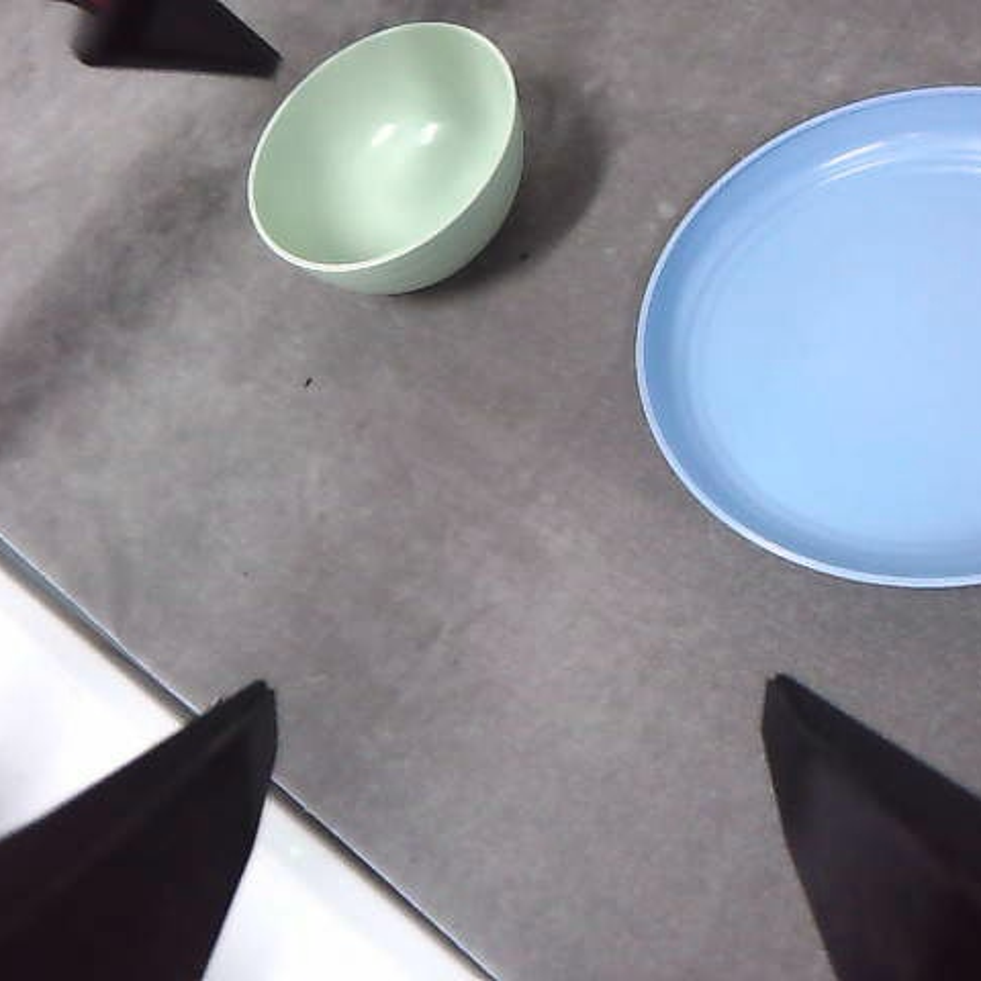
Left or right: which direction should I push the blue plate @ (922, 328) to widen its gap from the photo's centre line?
Right.
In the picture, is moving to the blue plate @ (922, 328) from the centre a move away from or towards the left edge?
Away from.
